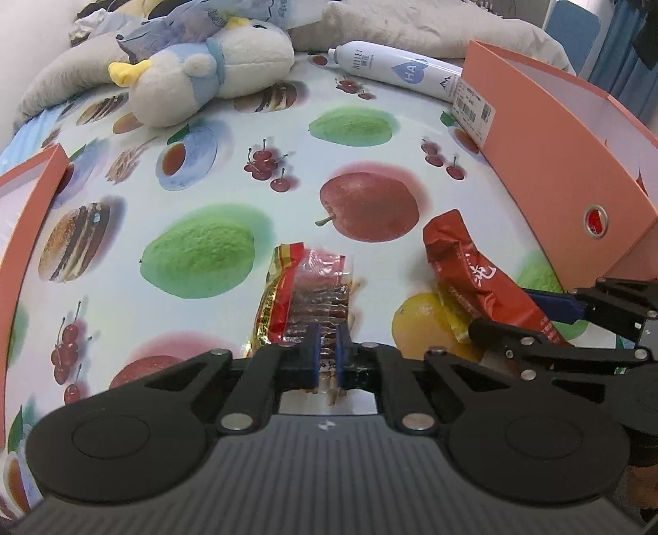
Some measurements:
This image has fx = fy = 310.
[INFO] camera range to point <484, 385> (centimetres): 8
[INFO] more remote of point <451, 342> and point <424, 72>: point <424, 72>
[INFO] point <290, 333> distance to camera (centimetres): 15
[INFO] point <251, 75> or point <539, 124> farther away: point <251, 75>
